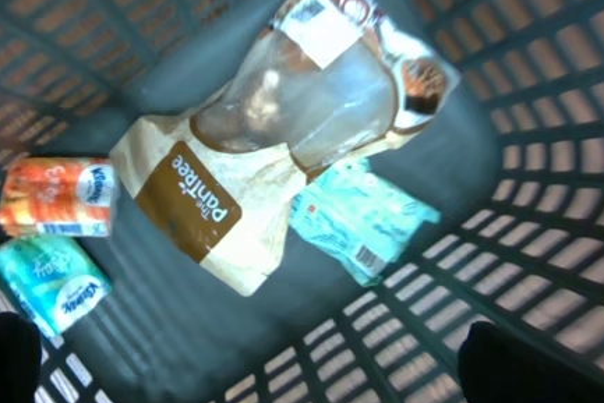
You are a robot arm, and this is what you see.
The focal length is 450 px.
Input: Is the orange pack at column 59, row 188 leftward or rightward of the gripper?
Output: left
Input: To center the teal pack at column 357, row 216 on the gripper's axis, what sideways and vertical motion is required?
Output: right 8.1 centimeters, then down 9.5 centimeters
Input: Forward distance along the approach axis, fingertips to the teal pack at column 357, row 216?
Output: 21.3 centimeters
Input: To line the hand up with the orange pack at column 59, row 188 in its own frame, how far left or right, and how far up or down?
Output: left 13.2 centimeters, then down 7.3 centimeters
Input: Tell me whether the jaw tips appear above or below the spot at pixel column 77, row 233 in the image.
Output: below
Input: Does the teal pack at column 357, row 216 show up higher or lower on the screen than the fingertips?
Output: higher
